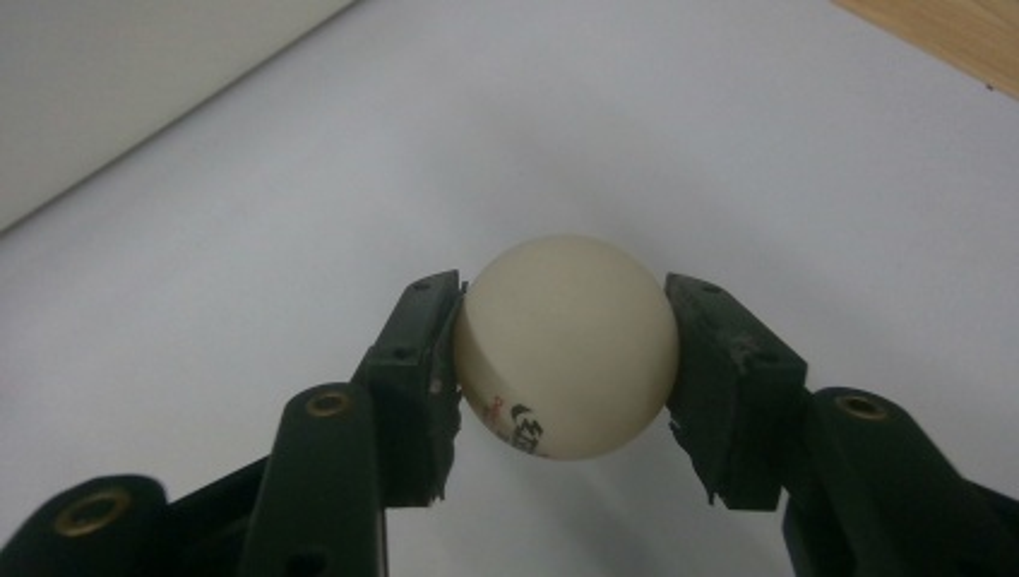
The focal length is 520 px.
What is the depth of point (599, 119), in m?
0.207
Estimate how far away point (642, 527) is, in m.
0.150
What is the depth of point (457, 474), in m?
0.158
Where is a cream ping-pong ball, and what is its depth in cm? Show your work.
Position in the image: (592, 405)
Endpoints: (455, 347), (678, 347)
Size in pixels = 678 - 455 = 223 px
Physical size ~ 3.8 cm
Distance from the camera = focal length * physical size / size in pixels = 520 * 3.8 / 223 = 8.9 cm
